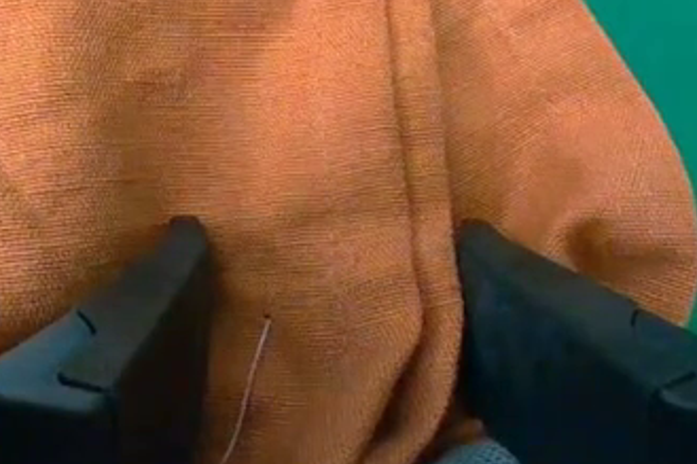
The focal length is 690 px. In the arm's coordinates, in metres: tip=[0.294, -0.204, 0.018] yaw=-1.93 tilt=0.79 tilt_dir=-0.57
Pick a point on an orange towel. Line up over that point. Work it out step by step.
Orange towel: pixel (395, 386)
Where the gripper would land: (326, 258)
Gap right in the image ≈ 0.009 m
Gap up in the image ≈ -0.019 m
Image right, in the arm's axes = (cos(yaw), sin(yaw)) = (cos(-1.93), sin(-1.93)) = (-0.352, -0.936)
Image up, in the arm's axes = (-sin(yaw), cos(yaw)) = (0.936, -0.352)
Move = gap right · image right + gap up · image up = 0.009 · (-0.352, -0.936) + (-0.019) · (0.936, -0.352) = (-0.021, -0.002) m
Target = tip + move = (0.294, -0.204) + (-0.021, -0.002) = (0.273, -0.206) m
Distance to move = √((-0.021)² + (-0.002)²) = 0.021 m
Lined up already (within 0.02 m)? 0.021 ≥ 0.02, so no
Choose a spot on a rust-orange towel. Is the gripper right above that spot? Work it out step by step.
Rust-orange towel: pixel (3, 26)
Where the gripper would land: (326, 258)
Gap right in the image ≈ -0.052 m
Gap up in the image ≈ 0.031 m
Image right, in the arm's axes = (cos(yaw), sin(yaw)) = (cos(-1.93), sin(-1.93)) = (-0.352, -0.936)
Image up, in the arm's axes = (-sin(yaw), cos(yaw)) = (0.936, -0.352)
Move = gap right · image right + gap up · image up = -0.052 · (-0.352, -0.936) + 0.031 · (0.936, -0.352) = (0.047, 0.038) m
Target = tip + move = (0.294, -0.204) + (0.047, 0.038) = (0.341, -0.166) m
Distance to move = √(0.047² + 0.038²) = 0.060 m
Lined up (within 0.02 m)? 0.060 ≥ 0.02, so no
